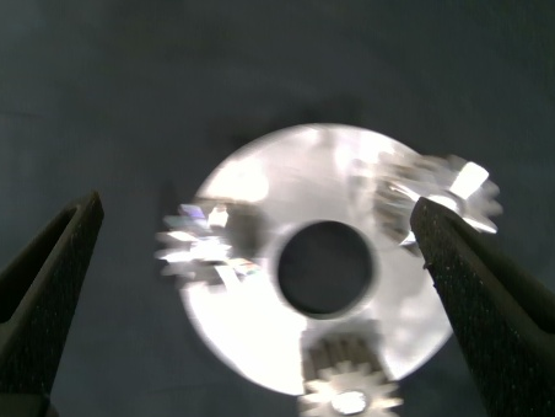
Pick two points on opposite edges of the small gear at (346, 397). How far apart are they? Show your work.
Physical size ≈ 4.3 cm
Endpoints: (300, 397), (397, 397)
Size in pixels = 397 - 300 = 97 px
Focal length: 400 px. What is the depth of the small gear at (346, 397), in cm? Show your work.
Distance = focal length · physical size / size in pixels = 400 · 4.3 / 97 = 17.7 cm
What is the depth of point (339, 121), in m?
0.189
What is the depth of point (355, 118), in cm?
18.8
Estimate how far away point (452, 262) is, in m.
0.102
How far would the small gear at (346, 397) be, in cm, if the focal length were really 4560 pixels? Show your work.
Distance = focal length · physical size / size in pixels = 4560 · 4.3 / 97 = 202.1 cm
